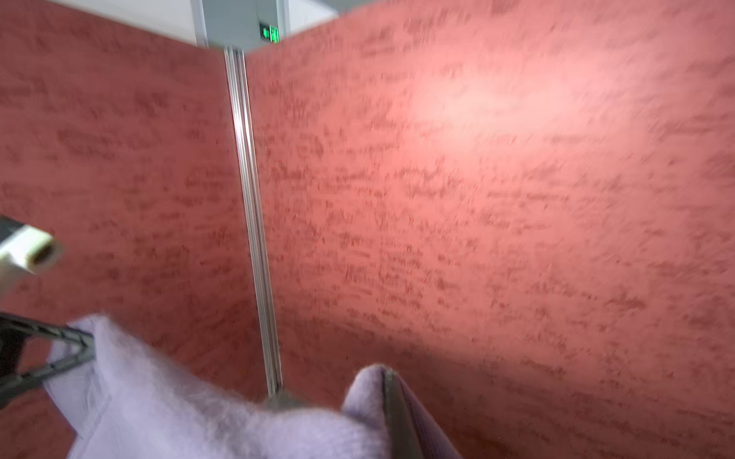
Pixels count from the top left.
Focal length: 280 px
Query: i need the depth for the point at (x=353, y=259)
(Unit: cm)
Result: It's about 67.5 cm away.
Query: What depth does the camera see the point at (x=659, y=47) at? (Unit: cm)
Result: 34.8 cm or so.
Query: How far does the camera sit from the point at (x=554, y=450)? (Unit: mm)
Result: Its depth is about 509 mm.
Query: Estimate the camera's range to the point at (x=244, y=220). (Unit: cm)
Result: Close to 85.3 cm.
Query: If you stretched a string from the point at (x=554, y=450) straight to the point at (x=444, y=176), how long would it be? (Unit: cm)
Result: About 51.4 cm, straight-line.
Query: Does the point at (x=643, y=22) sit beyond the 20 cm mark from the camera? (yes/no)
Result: yes
